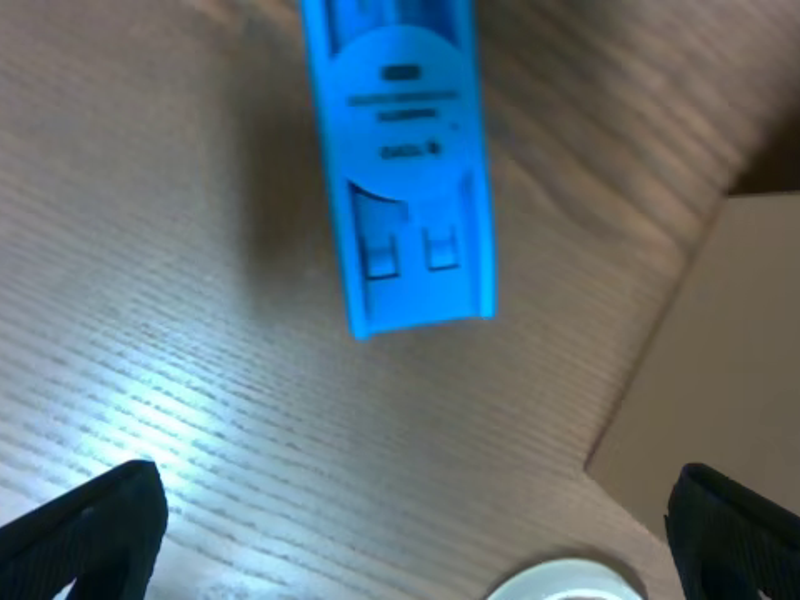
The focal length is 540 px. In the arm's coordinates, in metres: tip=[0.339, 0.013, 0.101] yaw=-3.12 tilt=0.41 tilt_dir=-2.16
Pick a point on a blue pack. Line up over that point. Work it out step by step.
Blue pack: pixel (392, 47)
Where the gripper would land: (337, 353)
Error right in the picture ~ 0.014 m
Error up in the picture ~ 0.102 m
Picture right, in the arm's axes = (cos(yaw), sin(yaw)) = (cos(-3.12), sin(-3.12)) = (-1.000, -0.022)
Picture up, in the arm's axes = (-sin(yaw), cos(yaw)) = (0.022, -1.000)
Move = error right * picture right + error up * picture up = 0.014 * (-1.000, -0.022) + 0.102 * (0.022, -1.000) = (-0.012, -0.102) m
New position = tip + move = (0.339, 0.013) + (-0.012, -0.102) = (0.327, -0.089) m
Length of the move = sqrt((-0.012)**2 + (-0.102)**2) = 0.103 m
Lined up before the move (within 0.02 m)? 0.103 >= 0.02, so no
